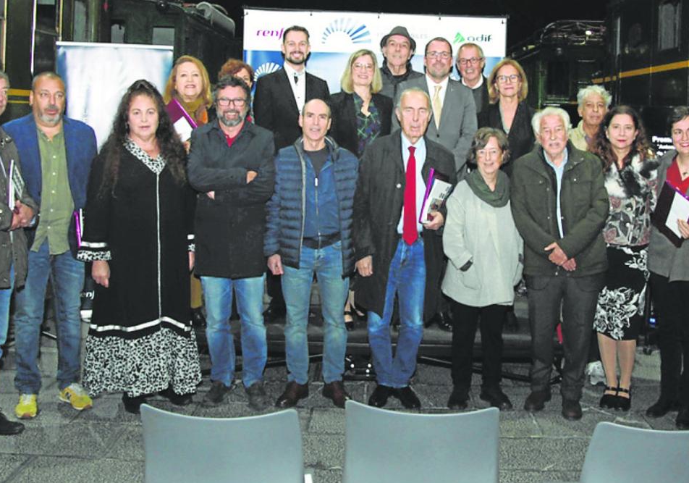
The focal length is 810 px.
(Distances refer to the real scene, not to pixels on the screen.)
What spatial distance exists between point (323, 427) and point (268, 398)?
0.61 meters

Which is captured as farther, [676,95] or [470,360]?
[676,95]

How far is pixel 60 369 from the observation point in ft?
15.8

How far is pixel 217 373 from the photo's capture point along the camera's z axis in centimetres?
485

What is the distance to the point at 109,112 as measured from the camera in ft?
22.1

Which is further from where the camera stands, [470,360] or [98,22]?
[98,22]

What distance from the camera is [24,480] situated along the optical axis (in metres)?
3.75

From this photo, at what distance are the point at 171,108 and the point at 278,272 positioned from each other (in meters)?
1.42

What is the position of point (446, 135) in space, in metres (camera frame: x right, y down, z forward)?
(0.67, -0.70, 5.33)

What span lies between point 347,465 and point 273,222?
2.39 metres

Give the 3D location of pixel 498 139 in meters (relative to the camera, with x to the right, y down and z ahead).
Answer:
(0.87, -0.57, 4.56)

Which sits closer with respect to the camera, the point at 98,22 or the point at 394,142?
the point at 394,142

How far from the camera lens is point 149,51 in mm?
6715

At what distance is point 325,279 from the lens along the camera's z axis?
185 inches

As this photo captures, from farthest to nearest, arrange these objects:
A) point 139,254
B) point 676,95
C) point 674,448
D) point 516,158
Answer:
point 676,95
point 516,158
point 139,254
point 674,448

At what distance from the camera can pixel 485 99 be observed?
18.5 ft

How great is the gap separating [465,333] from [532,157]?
3.58ft

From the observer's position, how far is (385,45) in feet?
18.6

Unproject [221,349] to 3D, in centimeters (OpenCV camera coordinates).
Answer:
(-72, 63, 477)

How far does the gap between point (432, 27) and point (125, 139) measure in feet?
16.1

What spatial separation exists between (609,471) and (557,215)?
2.51m

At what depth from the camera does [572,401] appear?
470 centimetres

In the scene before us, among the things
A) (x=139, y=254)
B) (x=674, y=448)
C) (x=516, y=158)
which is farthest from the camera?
(x=516, y=158)
